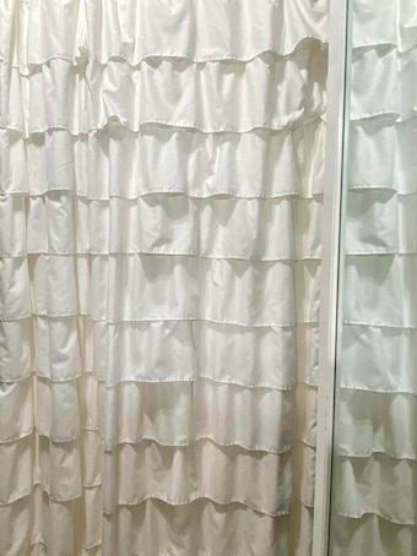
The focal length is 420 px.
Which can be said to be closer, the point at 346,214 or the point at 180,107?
the point at 346,214

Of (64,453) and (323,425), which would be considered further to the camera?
(64,453)

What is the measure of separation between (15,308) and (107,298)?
266mm

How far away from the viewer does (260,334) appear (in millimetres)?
1170

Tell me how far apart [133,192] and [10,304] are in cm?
46

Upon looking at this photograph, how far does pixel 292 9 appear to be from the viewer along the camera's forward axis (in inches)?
42.3

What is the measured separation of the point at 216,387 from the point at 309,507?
42 centimetres

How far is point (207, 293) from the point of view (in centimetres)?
117

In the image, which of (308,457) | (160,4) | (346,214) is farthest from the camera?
(308,457)

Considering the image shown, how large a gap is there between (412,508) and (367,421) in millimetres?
157

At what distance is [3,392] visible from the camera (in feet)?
3.66

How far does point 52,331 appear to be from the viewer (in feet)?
3.64

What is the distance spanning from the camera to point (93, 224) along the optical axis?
110 cm

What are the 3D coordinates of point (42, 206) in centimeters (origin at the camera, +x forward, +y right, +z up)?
(109, -47, 20)

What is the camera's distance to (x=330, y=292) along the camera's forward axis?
2.75 feet

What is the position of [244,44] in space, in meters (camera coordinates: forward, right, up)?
(1.08, 0.08, 0.60)

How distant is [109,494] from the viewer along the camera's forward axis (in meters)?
1.15

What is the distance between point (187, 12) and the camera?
1.06 m

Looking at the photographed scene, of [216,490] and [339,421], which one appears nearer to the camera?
[339,421]

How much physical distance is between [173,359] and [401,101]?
2.59 ft

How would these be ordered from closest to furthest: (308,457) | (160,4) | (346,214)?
(346,214), (160,4), (308,457)

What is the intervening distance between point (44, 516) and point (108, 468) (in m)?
0.29

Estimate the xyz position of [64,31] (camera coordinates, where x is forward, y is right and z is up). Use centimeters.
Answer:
(105, -39, 67)
